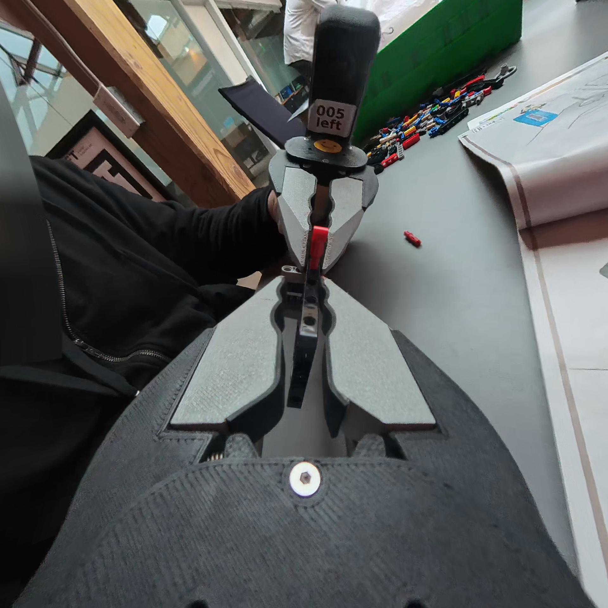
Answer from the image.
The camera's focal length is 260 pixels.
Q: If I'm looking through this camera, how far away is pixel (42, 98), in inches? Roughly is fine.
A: 119 in
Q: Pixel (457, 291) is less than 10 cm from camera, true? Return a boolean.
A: False
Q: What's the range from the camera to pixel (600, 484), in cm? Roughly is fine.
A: 9 cm
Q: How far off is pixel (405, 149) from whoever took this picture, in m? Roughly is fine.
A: 0.37 m
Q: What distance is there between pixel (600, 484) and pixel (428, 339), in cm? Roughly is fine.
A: 9 cm
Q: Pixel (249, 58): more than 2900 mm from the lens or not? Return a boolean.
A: True
